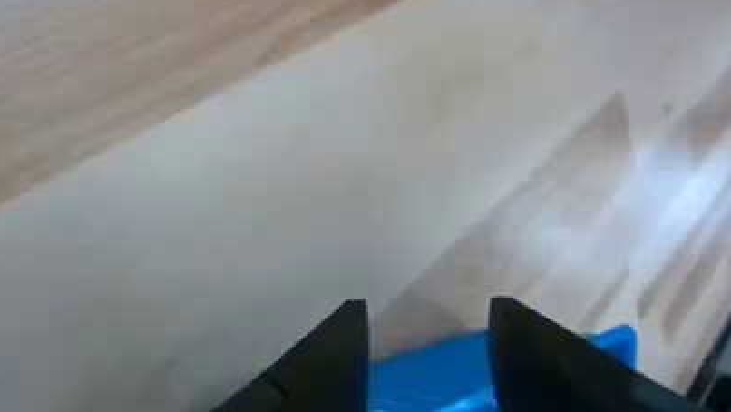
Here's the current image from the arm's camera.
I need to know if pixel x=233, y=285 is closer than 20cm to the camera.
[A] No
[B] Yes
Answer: B
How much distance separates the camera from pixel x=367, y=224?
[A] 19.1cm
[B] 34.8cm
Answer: A
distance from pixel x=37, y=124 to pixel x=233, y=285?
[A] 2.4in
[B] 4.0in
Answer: A
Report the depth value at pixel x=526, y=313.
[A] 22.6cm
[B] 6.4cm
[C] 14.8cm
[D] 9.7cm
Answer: D
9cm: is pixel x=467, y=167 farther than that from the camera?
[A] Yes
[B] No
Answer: A
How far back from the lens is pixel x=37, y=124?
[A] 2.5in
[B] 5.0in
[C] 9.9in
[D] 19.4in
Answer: B
